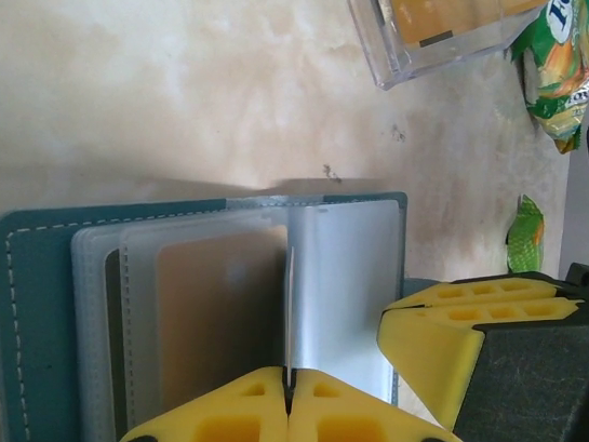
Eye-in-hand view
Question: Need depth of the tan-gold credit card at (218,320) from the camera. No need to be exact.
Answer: 106 mm

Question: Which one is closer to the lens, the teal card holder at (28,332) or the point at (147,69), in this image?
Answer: the teal card holder at (28,332)

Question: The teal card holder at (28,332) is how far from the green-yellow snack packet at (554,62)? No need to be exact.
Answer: 353 mm

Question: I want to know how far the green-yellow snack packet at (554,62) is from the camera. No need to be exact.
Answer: 306 mm

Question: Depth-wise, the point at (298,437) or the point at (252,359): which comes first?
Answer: the point at (298,437)

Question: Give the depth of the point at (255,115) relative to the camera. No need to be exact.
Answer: 131 mm

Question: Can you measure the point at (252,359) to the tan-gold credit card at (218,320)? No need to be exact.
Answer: 20 mm

